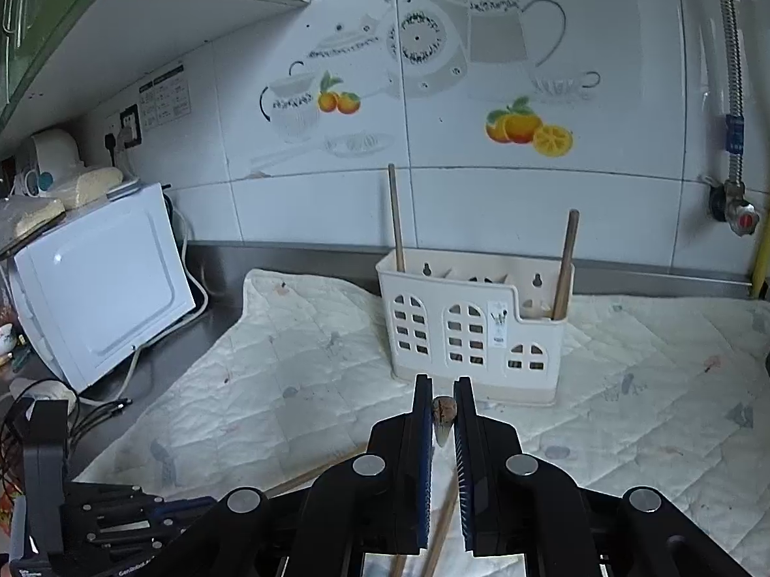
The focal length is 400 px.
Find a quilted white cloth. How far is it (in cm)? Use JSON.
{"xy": [668, 398], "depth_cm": 38.8}
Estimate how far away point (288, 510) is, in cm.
6.9
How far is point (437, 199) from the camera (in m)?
0.50
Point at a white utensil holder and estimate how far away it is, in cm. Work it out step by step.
Location: (472, 316)
Edge pixels: (386, 318), (563, 333)
Span in the image = sqrt((563 - 386)**2 + (333 - 318)**2) = 178 px
Physical span ~ 18.6 cm
Distance = focal length * physical span / span in the image = 400 * 18.6 / 178 = 41.8 cm
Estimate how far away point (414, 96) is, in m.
0.45
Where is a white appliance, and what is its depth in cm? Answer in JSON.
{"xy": [99, 283], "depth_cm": 45.4}
